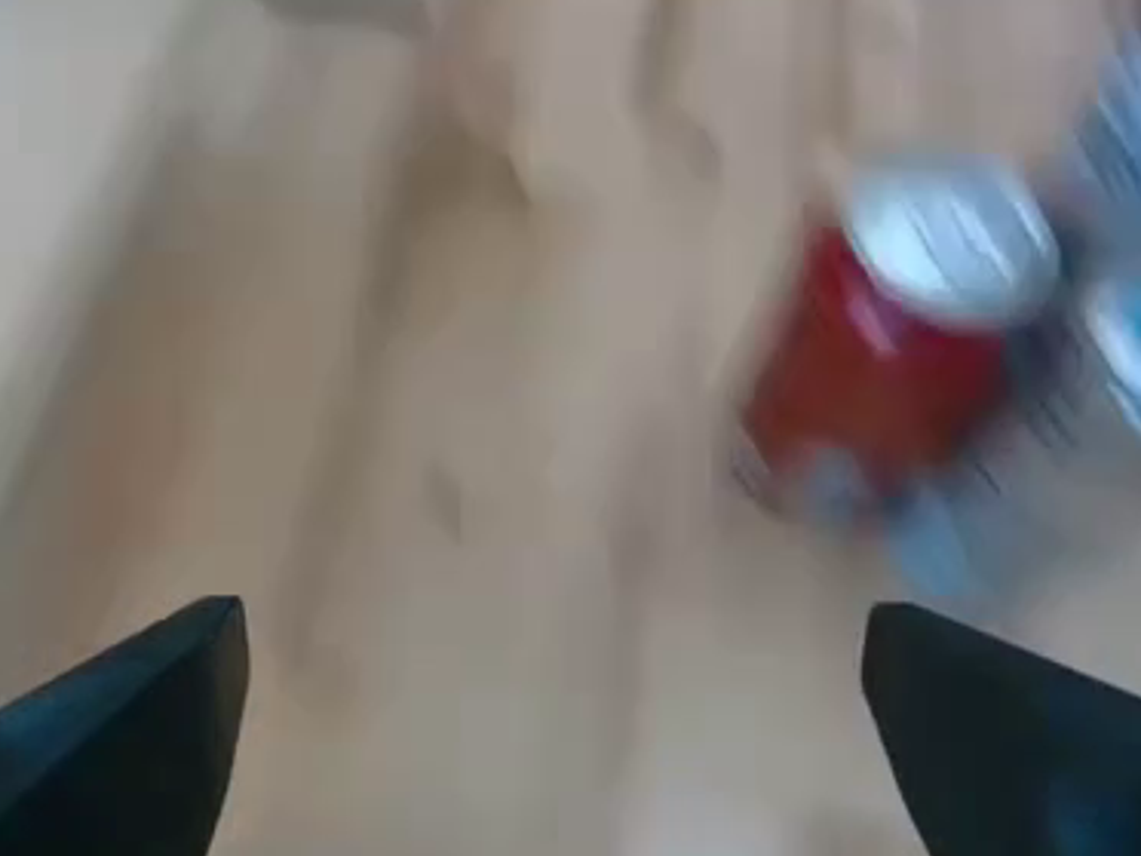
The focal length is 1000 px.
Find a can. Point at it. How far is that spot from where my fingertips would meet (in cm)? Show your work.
Where the fingertips would meet: at (561, 644), depth: about 11.0 cm
Can: at (933, 256), depth: about 25.1 cm
Forward = object depth - fingertip depth = 25.1 - 11.0 = 14.1 cm
Right of the fingertips: about 10.8 cm
Down from the fingertips: about -7.3 cm
Distance = sqrt(forward^2 + right^2 + down^2) = sqrt(14.1^2 + 10.8^2 + (-7.3)^2) = 19.2 cm
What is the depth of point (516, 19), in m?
0.463
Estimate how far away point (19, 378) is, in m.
0.373
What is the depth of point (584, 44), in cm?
45.6
